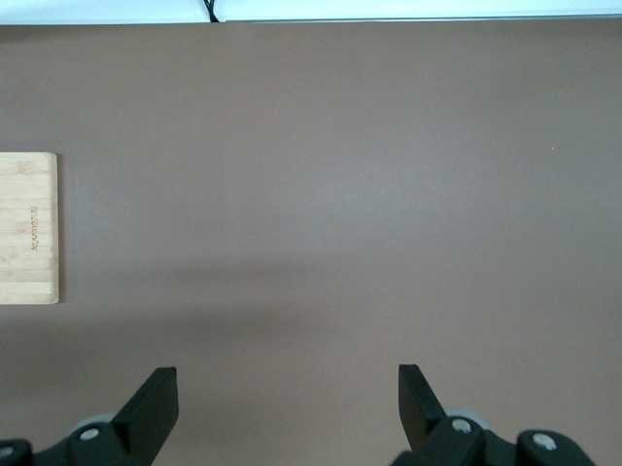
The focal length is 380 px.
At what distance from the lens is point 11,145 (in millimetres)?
593

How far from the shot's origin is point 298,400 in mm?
605

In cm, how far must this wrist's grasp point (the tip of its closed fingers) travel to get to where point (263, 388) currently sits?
48.5

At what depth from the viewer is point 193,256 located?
59.8 cm

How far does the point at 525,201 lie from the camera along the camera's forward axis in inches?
23.33

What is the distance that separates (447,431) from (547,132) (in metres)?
0.628

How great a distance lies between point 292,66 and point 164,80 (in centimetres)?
20.2

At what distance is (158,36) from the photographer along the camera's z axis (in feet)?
1.931

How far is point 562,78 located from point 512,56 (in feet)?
0.280

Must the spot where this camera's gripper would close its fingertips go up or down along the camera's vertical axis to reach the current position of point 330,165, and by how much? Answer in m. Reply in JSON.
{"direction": "up", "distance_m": 0.169}

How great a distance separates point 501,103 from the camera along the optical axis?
1.929 ft

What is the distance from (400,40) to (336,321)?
1.496 feet

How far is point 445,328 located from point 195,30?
2.025 ft

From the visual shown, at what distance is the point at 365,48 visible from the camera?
58.7 centimetres

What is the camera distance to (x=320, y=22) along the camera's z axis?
1.924ft

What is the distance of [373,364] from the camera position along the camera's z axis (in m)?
0.602

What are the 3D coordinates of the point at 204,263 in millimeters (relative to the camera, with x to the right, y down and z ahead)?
(-173, 46, 599)

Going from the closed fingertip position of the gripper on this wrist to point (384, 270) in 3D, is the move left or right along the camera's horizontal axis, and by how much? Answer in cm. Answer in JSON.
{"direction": "right", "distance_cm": 12.3}

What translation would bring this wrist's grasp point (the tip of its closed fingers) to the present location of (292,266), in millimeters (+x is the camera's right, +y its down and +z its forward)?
(-23, -9, 434)

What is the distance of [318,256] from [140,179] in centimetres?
30.8

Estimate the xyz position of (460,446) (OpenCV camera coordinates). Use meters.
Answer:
(0.038, 0.054, 0.096)

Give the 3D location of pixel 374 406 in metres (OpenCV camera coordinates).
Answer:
(0.099, 0.278, 0.605)
